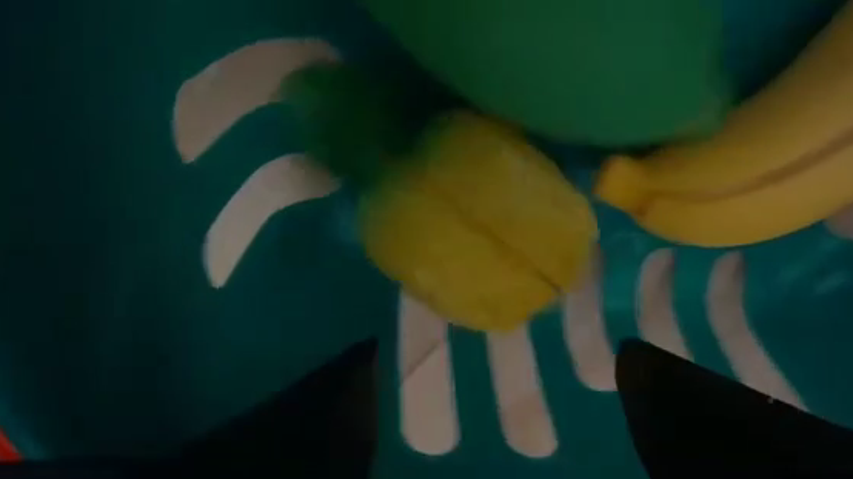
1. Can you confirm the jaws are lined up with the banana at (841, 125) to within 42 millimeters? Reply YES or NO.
NO
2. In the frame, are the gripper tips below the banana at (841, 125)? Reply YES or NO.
YES.
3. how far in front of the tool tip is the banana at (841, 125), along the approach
About 2 centimeters, forward only.
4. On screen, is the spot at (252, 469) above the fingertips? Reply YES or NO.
NO.
